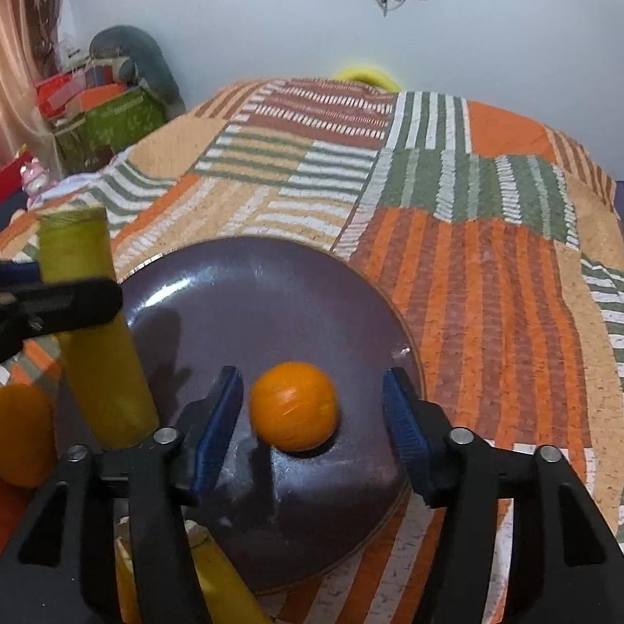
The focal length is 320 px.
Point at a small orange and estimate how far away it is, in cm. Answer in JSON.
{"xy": [293, 401], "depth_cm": 11.9}
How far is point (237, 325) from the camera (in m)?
0.172
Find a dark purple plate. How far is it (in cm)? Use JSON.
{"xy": [253, 304], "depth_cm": 17.7}
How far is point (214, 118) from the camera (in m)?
0.370
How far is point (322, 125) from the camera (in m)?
0.365
